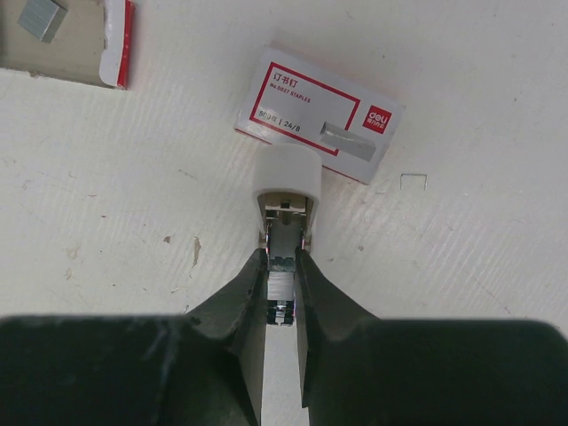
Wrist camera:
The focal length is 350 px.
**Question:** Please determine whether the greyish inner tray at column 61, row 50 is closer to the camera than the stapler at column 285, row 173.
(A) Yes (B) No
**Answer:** (B)

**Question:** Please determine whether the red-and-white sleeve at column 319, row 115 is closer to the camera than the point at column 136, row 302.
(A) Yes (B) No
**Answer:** (A)

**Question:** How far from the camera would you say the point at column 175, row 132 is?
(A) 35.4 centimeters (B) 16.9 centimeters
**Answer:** (B)

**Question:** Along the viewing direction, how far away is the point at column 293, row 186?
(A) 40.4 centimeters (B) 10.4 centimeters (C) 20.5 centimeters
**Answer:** (B)

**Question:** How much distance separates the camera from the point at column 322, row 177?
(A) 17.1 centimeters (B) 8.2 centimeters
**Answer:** (A)

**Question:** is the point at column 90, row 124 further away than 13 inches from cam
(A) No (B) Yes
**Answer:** (A)

